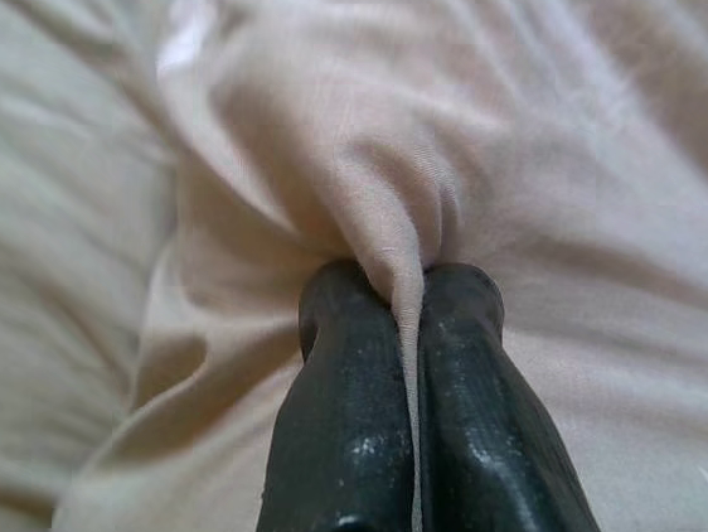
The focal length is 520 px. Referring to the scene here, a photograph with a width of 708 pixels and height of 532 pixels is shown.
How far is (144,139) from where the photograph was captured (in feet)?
0.597

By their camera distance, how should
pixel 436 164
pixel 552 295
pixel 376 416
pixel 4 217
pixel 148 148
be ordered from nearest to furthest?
pixel 376 416 < pixel 436 164 < pixel 552 295 < pixel 4 217 < pixel 148 148

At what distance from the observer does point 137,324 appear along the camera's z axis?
0.158 meters

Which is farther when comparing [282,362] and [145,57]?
[145,57]

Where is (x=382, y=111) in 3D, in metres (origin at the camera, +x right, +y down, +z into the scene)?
(0.005, -0.027, 0.089)

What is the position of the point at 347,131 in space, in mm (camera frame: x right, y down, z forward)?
(-1, -22, 84)

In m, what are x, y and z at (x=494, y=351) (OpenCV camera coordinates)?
(0.018, 0.011, 0.065)

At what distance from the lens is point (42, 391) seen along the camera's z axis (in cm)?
14.9

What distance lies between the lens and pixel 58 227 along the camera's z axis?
163mm

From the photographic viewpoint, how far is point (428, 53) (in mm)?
106

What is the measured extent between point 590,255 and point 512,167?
3.0 cm

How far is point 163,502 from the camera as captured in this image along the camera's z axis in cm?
12.6

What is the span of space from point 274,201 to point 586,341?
0.076 m

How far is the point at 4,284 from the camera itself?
154 millimetres

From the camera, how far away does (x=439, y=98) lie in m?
0.099

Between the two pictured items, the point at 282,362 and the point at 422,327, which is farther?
the point at 282,362

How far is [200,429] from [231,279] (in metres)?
0.040

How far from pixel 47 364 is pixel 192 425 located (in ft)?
0.180

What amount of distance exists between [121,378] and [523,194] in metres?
0.127

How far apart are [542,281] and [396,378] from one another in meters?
0.061

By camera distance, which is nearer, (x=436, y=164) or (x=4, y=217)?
(x=436, y=164)

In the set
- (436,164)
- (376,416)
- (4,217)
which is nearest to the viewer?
(376,416)

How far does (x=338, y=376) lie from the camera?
6.4 centimetres
